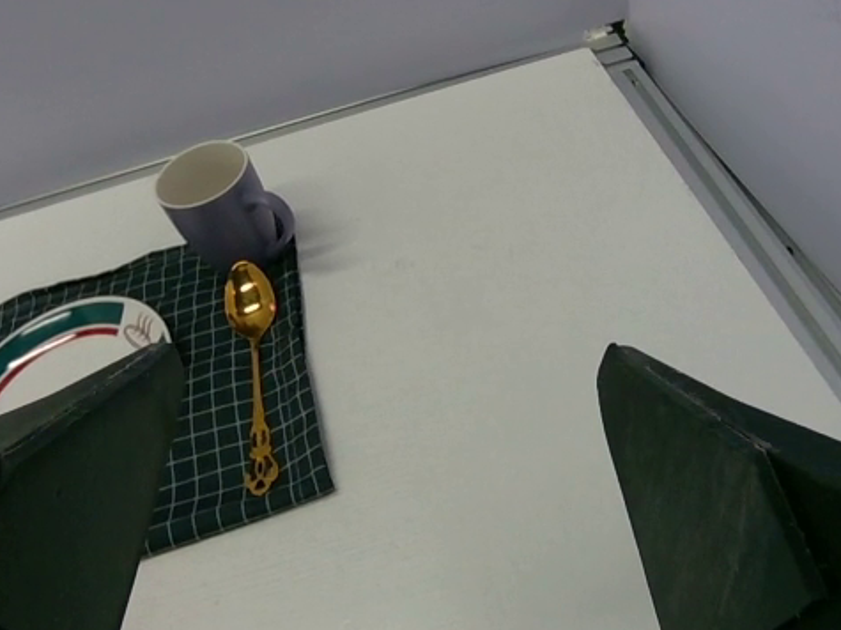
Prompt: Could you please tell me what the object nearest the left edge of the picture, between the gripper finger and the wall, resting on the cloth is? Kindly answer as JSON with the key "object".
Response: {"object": "plate"}

Prompt: is the mug at (215, 206) thinner than 3 cm across
Response: No.

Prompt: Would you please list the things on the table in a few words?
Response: Mug, spoon, plate, checked cloth

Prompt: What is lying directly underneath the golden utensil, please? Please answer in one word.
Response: Cloth

